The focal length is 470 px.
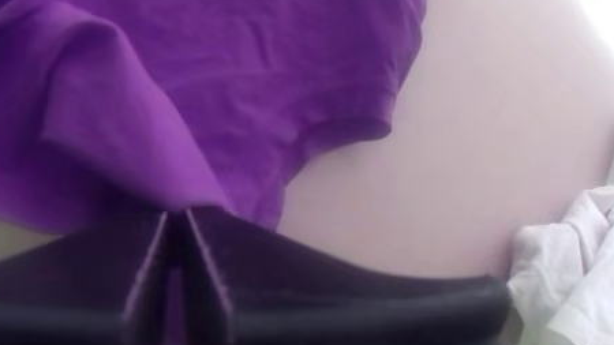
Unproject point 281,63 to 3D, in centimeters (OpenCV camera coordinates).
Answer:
(-1.5, -6.6, 27.9)

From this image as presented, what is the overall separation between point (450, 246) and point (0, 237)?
30.0cm

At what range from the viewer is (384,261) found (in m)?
0.311

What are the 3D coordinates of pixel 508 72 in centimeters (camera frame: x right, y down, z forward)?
(16.8, -7.1, 35.3)

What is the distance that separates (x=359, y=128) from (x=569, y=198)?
224 millimetres

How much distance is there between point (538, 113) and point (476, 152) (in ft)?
0.257

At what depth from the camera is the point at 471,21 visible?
0.345 meters

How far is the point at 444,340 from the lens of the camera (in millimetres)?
47

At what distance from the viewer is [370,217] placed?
12.19 inches

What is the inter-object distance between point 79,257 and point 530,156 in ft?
1.200

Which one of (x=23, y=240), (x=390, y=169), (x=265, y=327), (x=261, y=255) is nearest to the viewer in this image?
(x=265, y=327)

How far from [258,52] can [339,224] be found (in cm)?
12.0

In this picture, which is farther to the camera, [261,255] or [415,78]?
[415,78]

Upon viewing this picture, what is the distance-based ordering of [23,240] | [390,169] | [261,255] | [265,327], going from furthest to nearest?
[390,169]
[23,240]
[261,255]
[265,327]

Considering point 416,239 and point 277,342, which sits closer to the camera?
point 277,342

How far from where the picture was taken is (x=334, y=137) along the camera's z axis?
0.970 feet

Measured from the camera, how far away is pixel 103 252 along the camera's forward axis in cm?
6.4

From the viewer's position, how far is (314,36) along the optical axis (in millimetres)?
285

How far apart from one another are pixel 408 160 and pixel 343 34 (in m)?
0.097

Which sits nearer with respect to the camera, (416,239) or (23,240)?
(23,240)

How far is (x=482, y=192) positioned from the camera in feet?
1.109

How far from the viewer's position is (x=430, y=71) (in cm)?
33.0

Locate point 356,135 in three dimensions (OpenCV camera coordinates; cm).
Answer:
(3.1, -2.2, 29.4)
